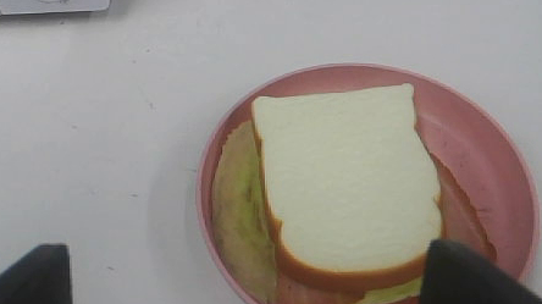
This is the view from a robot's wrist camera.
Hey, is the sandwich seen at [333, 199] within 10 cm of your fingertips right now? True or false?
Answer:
false
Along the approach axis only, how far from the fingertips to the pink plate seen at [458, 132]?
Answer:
29.2 cm forward.
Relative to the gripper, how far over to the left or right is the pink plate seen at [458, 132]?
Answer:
Maybe 15.4 cm to the right.
